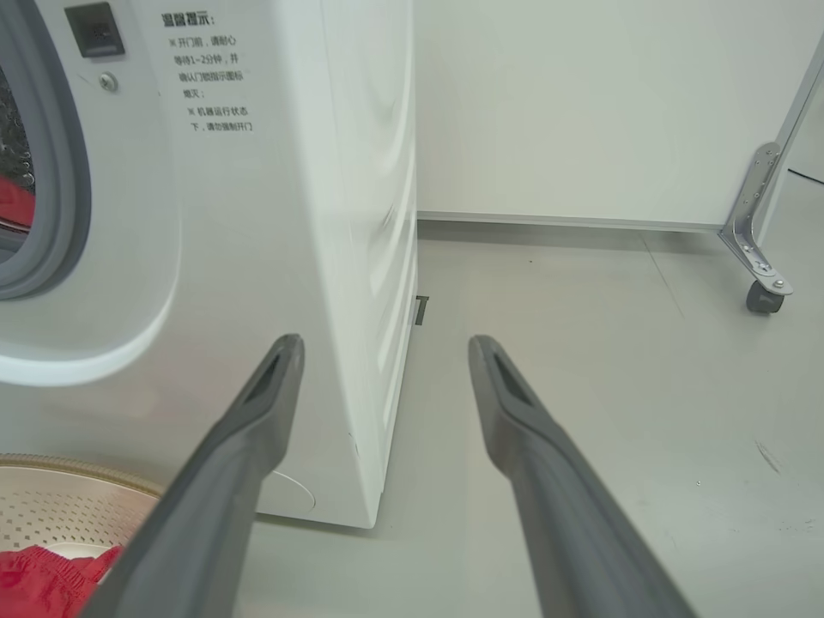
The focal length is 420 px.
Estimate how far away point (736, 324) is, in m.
0.64
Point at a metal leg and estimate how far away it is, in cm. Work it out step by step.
Pixel: (771, 288)
Edges: (748, 172), (760, 312)
Size in the image = √((760 - 748)² + (312 - 172)²) = 141 px
Physical size ≈ 22.7 cm
Distance = focal length · physical size / size in the image = 420 · 22.7 / 141 = 67.6 cm
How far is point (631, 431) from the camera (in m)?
0.52
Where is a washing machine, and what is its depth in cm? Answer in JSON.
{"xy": [118, 168], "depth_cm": 22.2}
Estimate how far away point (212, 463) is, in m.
0.07
